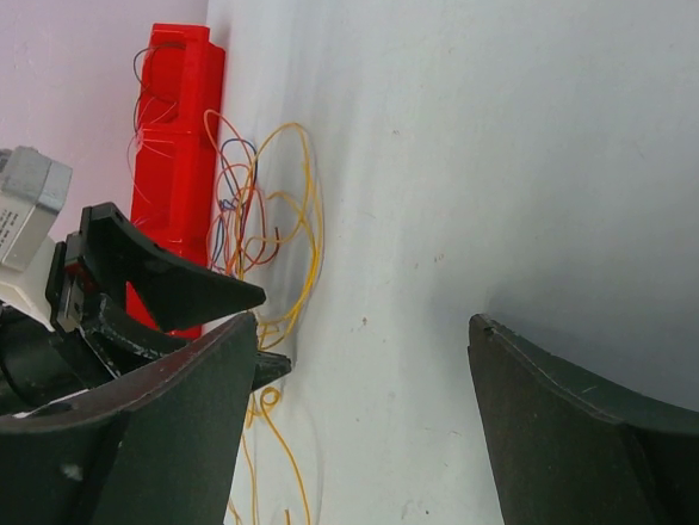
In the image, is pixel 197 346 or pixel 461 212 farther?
pixel 461 212

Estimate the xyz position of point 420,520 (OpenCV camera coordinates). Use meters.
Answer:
(0.026, 0.095, 0.169)

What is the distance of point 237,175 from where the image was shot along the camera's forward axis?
447 mm

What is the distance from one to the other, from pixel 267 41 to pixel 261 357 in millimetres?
271

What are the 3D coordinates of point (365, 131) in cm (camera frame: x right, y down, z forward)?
(0.8, -6.4, 23.0)

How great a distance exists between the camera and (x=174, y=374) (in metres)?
0.094

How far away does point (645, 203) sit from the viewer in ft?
0.344

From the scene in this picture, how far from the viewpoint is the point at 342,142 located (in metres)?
0.251

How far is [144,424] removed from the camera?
76 mm

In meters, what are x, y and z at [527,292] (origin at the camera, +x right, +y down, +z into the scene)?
(0.052, 0.009, 0.133)

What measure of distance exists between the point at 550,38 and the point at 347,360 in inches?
6.24

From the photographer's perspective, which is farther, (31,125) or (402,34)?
(31,125)

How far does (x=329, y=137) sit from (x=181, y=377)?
0.652ft

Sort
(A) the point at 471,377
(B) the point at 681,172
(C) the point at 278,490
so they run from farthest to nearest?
(C) the point at 278,490 > (A) the point at 471,377 > (B) the point at 681,172

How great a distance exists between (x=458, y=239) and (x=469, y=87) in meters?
0.054

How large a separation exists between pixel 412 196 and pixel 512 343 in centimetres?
9.2

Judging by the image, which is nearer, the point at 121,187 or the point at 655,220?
the point at 655,220

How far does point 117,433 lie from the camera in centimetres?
6.8

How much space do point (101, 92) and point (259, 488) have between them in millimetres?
617

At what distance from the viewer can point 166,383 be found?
0.291 feet

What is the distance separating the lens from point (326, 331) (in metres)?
0.252

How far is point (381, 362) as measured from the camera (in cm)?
20.1

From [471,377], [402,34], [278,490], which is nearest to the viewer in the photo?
[471,377]
